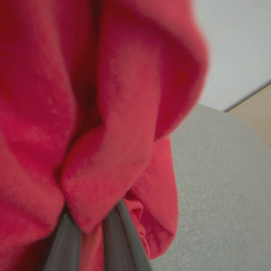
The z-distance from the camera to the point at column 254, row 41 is 66.9cm.
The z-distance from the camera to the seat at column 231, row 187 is 26.2cm.
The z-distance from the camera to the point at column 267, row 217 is 28.2cm.
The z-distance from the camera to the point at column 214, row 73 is 72.1cm.
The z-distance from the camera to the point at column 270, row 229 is 26.7cm.
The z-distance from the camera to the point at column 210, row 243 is 17.8cm.
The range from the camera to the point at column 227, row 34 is 61.3cm.
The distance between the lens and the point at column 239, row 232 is 21.8cm.
